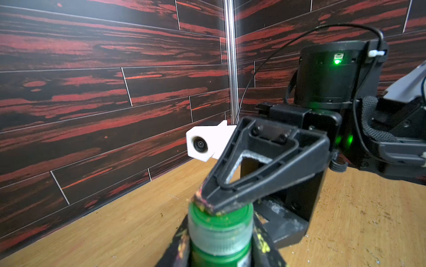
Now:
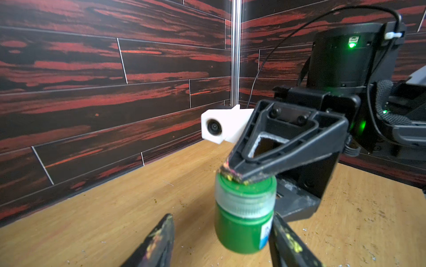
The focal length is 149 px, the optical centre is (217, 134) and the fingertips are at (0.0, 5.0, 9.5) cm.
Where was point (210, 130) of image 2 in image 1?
[196, 148]
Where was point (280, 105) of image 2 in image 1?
[261, 123]
